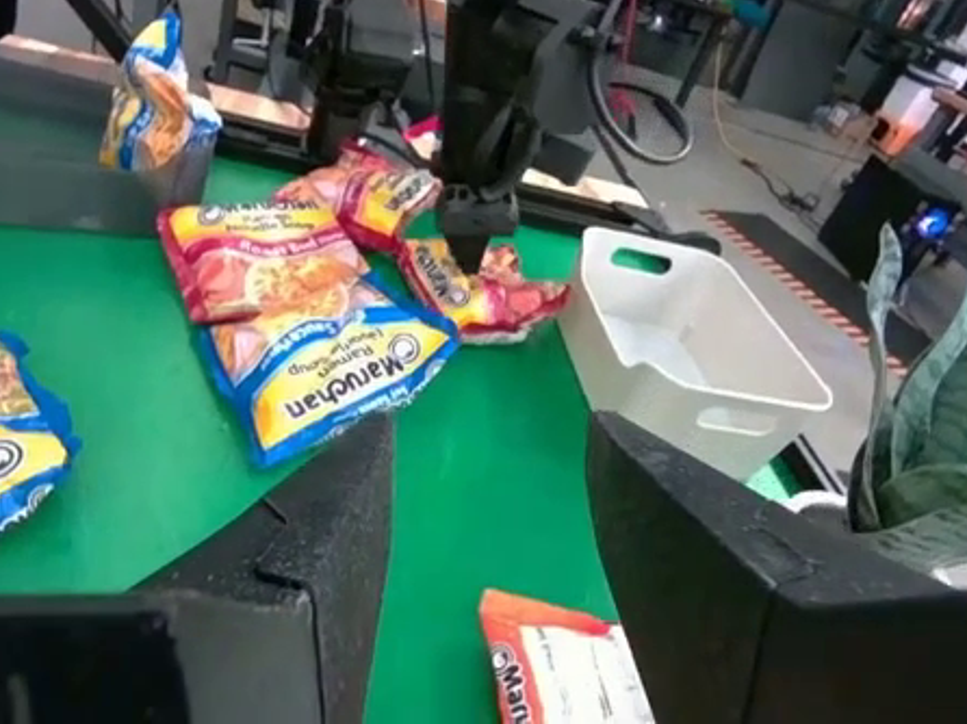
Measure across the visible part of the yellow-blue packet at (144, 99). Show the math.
True size ≈ 7.6 cm
Endpoints: (126, 56), (169, 161)
Size in pixels = √((169 − 126)² + (161 − 56)²) = 113 px
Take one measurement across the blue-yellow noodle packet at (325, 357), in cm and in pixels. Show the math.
True size ≈ 13.2 cm
Endpoints: (231, 402), (425, 310)
Size in pixels = √((425 − 231)² + (402 − 310)²) = 215 px
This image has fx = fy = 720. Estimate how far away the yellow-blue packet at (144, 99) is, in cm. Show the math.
Depth = focal length × true size / size in pixels = 720 × 7.6 / 113 = 48.4 cm
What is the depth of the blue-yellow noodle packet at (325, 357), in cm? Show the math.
Depth = focal length × true size / size in pixels = 720 × 13.2 / 215 = 44.2 cm
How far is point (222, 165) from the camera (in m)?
0.661
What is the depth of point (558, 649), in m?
0.322
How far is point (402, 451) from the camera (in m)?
0.431
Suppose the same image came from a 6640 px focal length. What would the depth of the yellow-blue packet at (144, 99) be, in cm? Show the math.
Depth = focal length × true size / size in pixels = 6640 × 7.6 / 113 = 446.6 cm
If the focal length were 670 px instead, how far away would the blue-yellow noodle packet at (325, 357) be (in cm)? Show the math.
Depth = focal length × true size / size in pixels = 670 × 13.2 / 215 = 41.1 cm
